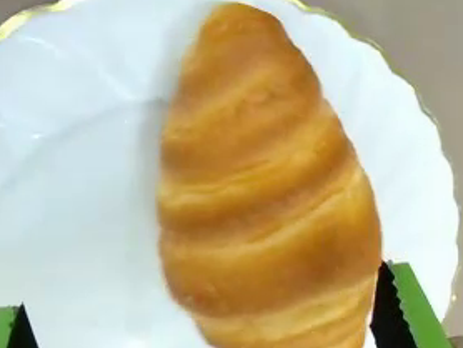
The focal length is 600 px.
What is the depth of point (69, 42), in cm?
17.5
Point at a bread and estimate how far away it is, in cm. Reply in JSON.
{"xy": [267, 200], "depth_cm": 16.1}
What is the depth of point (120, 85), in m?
0.183
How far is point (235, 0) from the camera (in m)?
0.180
